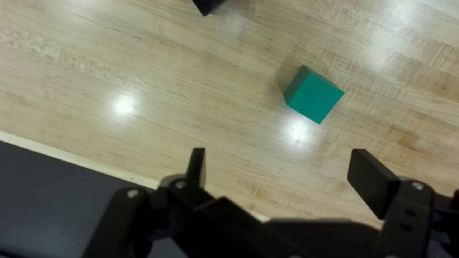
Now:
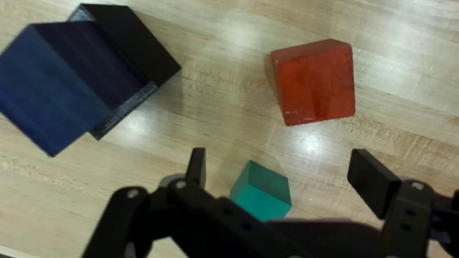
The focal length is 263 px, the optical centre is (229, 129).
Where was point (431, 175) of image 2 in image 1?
[448, 82]
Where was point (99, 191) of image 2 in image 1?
[166, 95]
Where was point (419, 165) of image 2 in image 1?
[440, 72]
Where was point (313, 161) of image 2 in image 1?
[356, 67]
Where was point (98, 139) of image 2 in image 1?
[203, 15]
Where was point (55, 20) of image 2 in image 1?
out of view
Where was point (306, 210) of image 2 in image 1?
[344, 114]
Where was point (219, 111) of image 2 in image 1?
[285, 17]
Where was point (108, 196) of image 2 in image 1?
[173, 100]
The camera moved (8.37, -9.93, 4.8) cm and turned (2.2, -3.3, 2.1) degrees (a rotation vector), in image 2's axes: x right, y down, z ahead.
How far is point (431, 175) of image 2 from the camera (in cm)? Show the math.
In image 1: (448, 82)
Lens distortion: small
Without the rotation = (448, 82) rotated by (-2.2, 3.3, -2.1) degrees = (471, 82)
Shift in y = 82 − 175 = -93 px
Pixels from centre = 82 − 129 = -47 px
Depth = (focal length × move down − pixels from centre × move ahead) / shift = (263 × (-9.93) − (-47) × 4.8) / (-93) = (-2611.59 − (-225.6)) / (-93) = -2385.99 / (-93) = 25.7 cm
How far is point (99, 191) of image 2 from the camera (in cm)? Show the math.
In image 1: (166, 95)
Lens distortion: small
Without the rotation = (166, 95) rotated by (-2.2, 3.3, -2.1) degrees = (181, 108)
Shift in y = 108 − 191 = -83 px
Pixels from centre = 108 − 129 = -21 px
Depth = (focal length × move down − pixels from centre × move ahead) / shift = (263 × (-9.93) − (-21) × 4.8) / (-83) = (-2611.59 − (-100.8)) / (-83) = -2510.79 / (-83) = 30.3 cm
